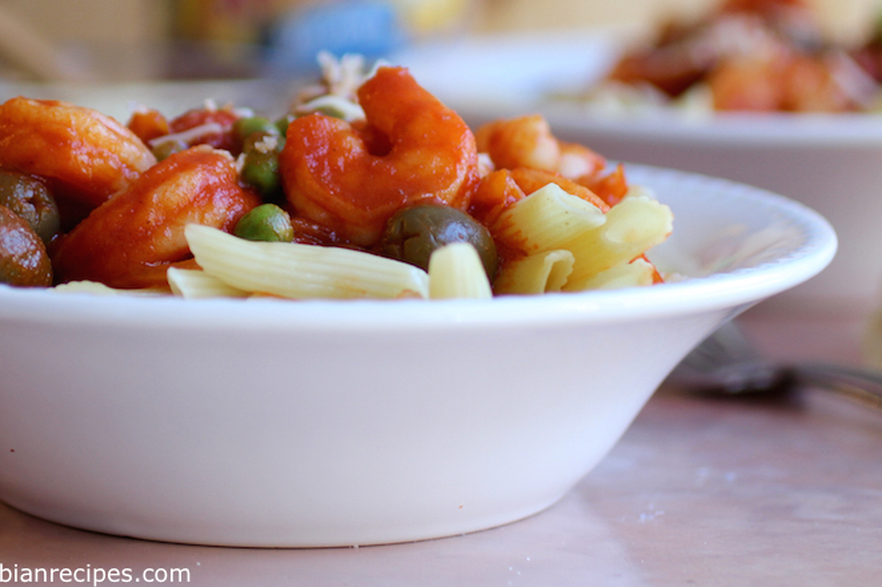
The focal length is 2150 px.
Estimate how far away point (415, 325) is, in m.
0.322
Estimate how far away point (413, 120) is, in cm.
38.0
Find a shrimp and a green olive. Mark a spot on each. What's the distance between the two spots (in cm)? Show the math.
Shrimp: at (155, 220), depth ≈ 36.5 cm
Green olive: at (435, 234), depth ≈ 36.1 cm
Difference in the image plane ≈ 4.7 cm
Depth difference = 36.5 − 36.1 = 0.4 cm
Straight-line distance = √(difference in the image plane² + depth difference²) = √(4.7² + 0.4²) = 4.7 cm
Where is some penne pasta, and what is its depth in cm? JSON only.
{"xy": [303, 268], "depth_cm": 35.9}
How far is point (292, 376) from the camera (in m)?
0.332
